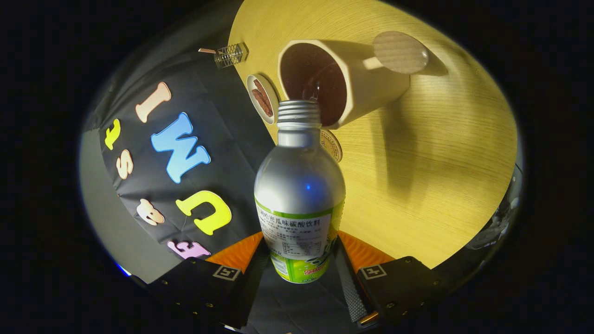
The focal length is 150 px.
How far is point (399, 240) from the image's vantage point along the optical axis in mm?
303

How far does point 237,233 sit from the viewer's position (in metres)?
0.82

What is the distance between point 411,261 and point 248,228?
927mm

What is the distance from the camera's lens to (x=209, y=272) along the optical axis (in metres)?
0.06

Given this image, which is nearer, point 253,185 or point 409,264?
point 409,264

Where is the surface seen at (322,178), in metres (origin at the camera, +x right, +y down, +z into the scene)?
(0.011, 0.004, 0.084)

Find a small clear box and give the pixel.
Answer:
(230, 54)

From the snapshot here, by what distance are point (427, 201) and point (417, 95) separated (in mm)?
185

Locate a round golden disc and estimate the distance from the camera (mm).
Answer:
(332, 144), 331 mm

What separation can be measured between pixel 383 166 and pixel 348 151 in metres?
0.09

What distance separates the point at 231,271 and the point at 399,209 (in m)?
0.31

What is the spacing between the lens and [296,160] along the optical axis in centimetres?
8.4

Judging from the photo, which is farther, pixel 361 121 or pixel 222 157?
pixel 222 157

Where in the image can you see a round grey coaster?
(400,52)

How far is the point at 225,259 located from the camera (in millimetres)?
83

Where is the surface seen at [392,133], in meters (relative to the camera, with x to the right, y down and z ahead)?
(0.131, -0.066, 0.186)

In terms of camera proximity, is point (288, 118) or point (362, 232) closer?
point (288, 118)

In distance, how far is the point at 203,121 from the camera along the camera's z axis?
617mm

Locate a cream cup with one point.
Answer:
[343, 79]

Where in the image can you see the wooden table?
[441,162]

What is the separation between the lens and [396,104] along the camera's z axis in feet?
0.49

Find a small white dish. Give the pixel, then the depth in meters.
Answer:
[261, 98], 0.431 meters

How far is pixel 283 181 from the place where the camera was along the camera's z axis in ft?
0.27
